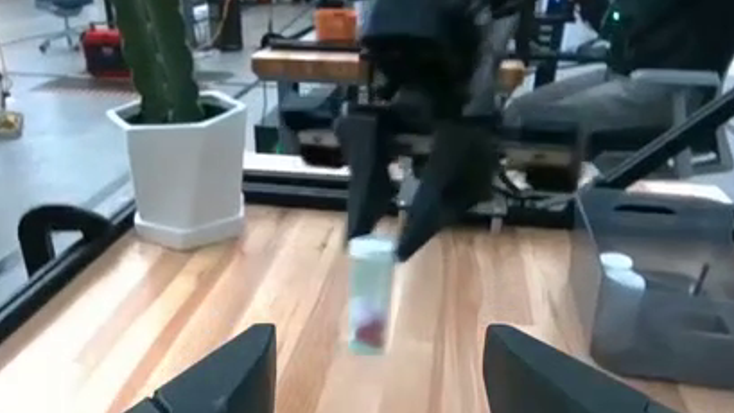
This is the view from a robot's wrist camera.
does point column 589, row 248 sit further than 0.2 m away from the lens Yes.
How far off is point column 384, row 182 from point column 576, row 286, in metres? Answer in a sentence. My estimate is 0.278 m.
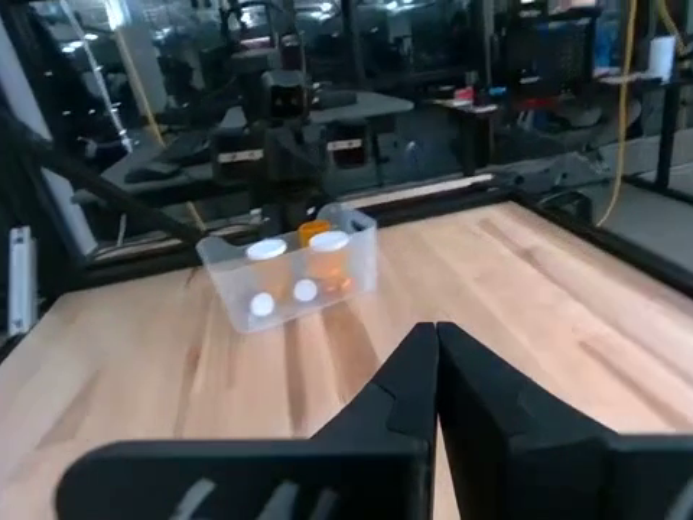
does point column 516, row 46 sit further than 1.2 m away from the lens Yes.
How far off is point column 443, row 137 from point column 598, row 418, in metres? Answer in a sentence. My estimate is 3.446 m.
